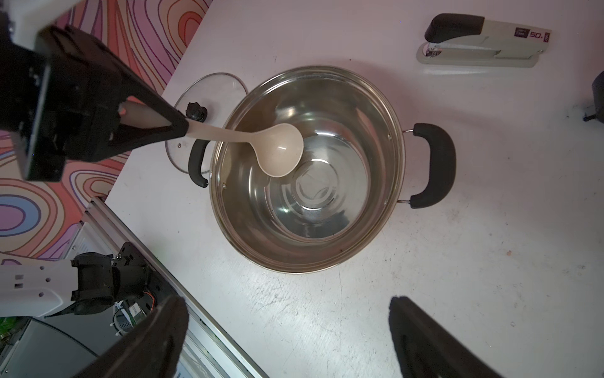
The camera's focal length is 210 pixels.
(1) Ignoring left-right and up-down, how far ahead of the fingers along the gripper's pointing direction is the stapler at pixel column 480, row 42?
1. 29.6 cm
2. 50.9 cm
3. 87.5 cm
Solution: 1
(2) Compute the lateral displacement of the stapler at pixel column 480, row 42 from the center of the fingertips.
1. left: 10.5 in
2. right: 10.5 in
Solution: 2
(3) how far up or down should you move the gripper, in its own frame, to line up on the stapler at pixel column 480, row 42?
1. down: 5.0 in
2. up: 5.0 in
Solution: 2
